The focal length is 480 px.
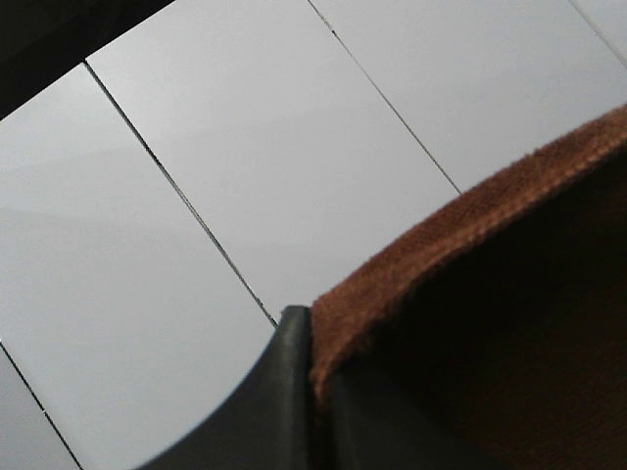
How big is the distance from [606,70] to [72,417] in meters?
0.77

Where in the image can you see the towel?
(469, 220)

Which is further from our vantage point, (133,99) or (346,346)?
(133,99)

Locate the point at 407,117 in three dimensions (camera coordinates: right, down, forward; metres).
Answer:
(0.121, -0.121, 0.613)

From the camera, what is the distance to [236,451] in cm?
6.2

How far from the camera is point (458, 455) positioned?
0.06m

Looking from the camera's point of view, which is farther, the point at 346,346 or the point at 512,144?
the point at 512,144

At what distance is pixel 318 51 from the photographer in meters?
0.63

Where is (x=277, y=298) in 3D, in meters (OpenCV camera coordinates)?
(-0.041, 0.102, 0.581)

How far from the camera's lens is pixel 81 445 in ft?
1.81

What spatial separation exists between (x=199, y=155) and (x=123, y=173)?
0.310ft

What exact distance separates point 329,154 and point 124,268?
285 millimetres

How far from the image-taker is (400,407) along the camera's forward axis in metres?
0.07

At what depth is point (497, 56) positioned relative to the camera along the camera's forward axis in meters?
0.62

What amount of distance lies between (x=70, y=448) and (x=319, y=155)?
1.467ft

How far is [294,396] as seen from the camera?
0.08 meters

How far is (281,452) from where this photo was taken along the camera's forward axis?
0.201 feet

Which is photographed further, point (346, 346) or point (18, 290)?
point (18, 290)
